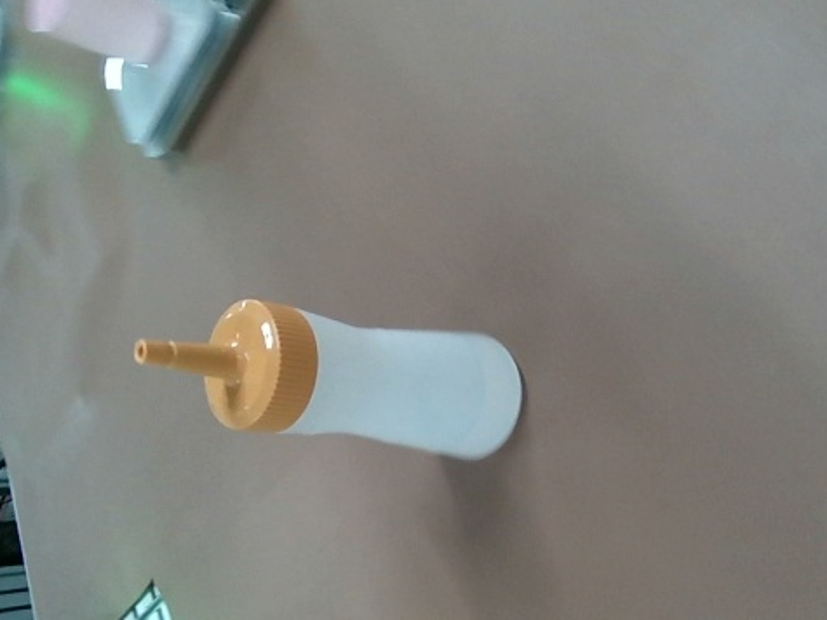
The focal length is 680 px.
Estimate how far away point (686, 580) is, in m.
0.301
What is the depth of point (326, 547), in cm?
45.6
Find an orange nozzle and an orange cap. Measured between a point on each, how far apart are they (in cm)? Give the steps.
Orange nozzle: at (199, 357), depth ≈ 25.9 cm
Orange cap: at (256, 363), depth ≈ 25.8 cm
Gap in the image plane ≈ 2.3 cm
Depth gap = 25.9 - 25.8 = 0.1 cm
Distance = sqrt(gap in the image plane^2 + depth gap^2) = sqrt(2.3^2 + 0.1^2) = 2.3 cm
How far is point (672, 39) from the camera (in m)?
0.328
